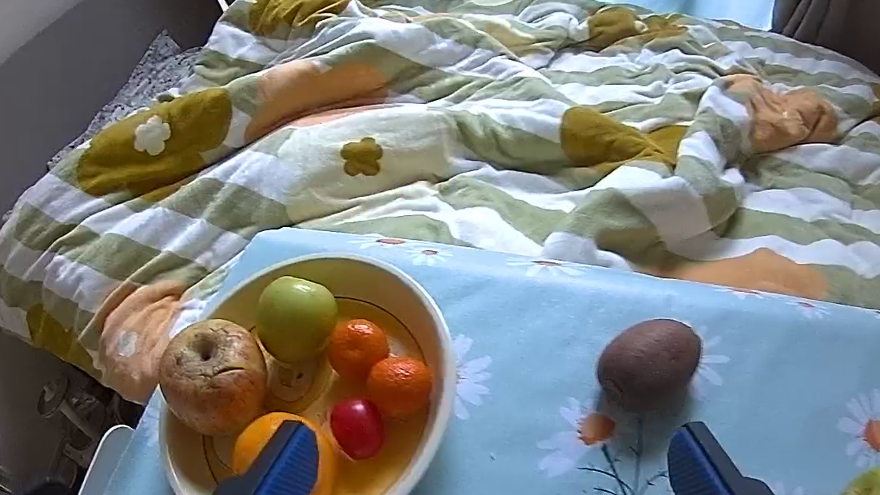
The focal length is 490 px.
### Which is the more compact object in reality, the orange fruit at (400, 381) or the green apple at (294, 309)?
the orange fruit

### If the robot picked up the fruit bowl at (374, 291), which way would it have to carry it in the image to reach the orange fruit at (400, 381), down or up?
down

